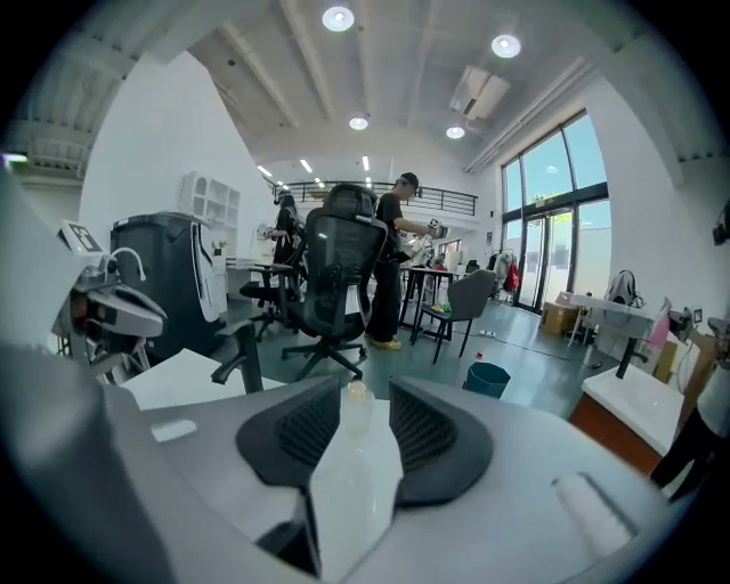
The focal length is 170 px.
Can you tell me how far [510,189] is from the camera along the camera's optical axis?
3.55 metres

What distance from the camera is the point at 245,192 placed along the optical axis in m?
2.46

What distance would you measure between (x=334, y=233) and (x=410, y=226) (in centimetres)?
65.1

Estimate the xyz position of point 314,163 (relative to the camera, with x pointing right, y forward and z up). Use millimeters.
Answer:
(-1727, 4875, 4346)

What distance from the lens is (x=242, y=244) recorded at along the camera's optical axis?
2.60 metres

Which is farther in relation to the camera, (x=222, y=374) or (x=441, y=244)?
(x=441, y=244)

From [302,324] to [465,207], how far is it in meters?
6.35

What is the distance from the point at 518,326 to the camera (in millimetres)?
2118

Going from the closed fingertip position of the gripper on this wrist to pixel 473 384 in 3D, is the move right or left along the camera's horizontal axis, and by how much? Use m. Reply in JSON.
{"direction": "right", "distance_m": 0.547}

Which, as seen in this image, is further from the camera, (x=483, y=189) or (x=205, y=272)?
(x=483, y=189)

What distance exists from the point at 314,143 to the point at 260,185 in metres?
3.15

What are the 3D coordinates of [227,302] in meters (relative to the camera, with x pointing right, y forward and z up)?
(-2.149, 2.251, -0.168)

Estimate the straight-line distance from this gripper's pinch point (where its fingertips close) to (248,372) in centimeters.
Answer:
29.6

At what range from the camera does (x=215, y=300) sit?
1132 millimetres

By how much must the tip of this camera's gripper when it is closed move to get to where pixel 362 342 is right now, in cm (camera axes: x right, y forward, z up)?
(-2.3, 146.7, -42.5)

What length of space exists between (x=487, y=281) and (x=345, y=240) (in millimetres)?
1018

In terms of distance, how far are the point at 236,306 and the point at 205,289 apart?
135.5 cm

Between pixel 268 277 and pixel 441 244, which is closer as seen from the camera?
pixel 268 277

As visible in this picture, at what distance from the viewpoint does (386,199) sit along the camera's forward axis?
48.43 inches

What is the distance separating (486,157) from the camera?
12.192 ft

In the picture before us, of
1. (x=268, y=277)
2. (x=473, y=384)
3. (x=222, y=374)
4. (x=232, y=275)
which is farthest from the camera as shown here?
(x=232, y=275)

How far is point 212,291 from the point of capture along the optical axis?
1106 millimetres

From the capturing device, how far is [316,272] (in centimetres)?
81.3

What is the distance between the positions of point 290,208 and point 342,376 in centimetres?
188.7

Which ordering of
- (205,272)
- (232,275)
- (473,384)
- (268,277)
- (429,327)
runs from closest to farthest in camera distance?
(473,384), (205,272), (268,277), (429,327), (232,275)

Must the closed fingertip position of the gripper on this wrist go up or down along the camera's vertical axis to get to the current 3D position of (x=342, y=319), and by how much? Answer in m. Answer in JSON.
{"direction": "down", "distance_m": 0.094}

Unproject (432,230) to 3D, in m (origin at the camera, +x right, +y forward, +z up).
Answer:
(0.499, 1.180, 0.453)
